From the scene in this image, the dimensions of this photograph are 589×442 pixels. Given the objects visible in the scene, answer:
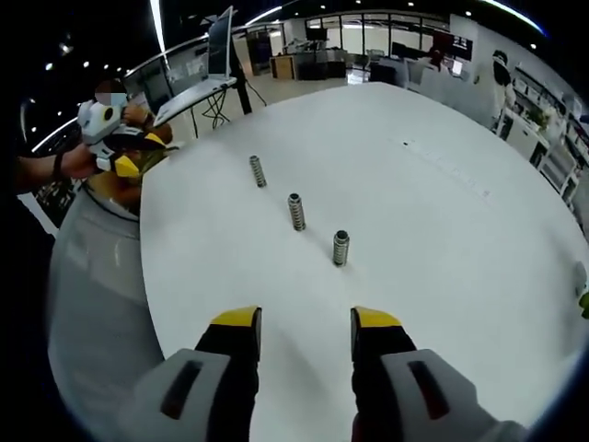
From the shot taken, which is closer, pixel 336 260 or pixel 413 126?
pixel 336 260

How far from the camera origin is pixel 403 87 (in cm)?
294.9

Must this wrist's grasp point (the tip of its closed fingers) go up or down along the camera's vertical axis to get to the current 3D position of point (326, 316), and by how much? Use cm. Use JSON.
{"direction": "down", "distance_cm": 3.7}

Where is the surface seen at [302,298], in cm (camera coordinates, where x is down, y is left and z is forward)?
(8.3, 0.1, 20.9)

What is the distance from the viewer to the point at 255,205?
303 millimetres

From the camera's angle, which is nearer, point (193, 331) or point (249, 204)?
point (193, 331)

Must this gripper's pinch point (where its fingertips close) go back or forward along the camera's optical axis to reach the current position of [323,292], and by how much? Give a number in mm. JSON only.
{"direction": "forward", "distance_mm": 86}

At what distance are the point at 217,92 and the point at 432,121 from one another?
673 mm

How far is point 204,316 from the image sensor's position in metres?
0.201

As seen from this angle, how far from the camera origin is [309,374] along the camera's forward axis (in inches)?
6.13

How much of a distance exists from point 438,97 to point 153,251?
129.6 cm

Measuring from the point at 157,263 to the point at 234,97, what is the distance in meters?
4.339

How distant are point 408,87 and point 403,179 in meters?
2.188

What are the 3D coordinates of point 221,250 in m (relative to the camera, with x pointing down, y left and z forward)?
(0.037, 0.116, 0.258)

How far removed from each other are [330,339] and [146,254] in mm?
332

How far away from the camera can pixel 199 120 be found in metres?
2.689

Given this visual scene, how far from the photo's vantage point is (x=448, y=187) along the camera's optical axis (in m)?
0.289

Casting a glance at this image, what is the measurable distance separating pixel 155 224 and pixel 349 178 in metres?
0.386

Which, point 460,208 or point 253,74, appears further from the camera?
point 253,74

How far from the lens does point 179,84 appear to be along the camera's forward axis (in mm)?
3552

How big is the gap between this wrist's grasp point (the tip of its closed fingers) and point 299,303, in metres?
0.085

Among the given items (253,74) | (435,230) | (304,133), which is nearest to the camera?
(435,230)

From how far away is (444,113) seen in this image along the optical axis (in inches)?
21.24

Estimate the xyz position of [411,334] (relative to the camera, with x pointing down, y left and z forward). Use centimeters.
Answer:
(12.1, -12.0, 16.5)

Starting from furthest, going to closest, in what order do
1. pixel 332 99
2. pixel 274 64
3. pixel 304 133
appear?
pixel 274 64
pixel 332 99
pixel 304 133

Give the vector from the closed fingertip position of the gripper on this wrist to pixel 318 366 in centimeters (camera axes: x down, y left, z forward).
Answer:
(8.3, -1.2, 3.5)

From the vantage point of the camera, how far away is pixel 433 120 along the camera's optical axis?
19.13 inches
